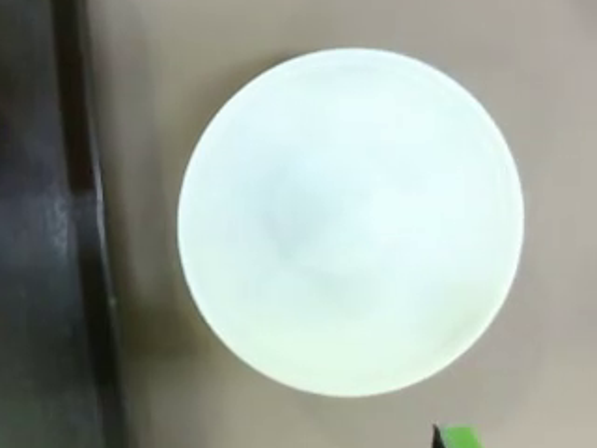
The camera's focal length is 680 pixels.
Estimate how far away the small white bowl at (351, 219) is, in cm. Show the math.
True span ~ 11.8 cm
Edges: (350, 49), (350, 396)
Span in the image = 396 - 49 = 347 px
Depth = focal length * true span / span in the image = 680 * 11.8 / 347 = 23.1 cm
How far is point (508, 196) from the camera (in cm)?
21.7
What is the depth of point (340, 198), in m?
0.241
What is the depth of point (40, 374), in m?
0.247
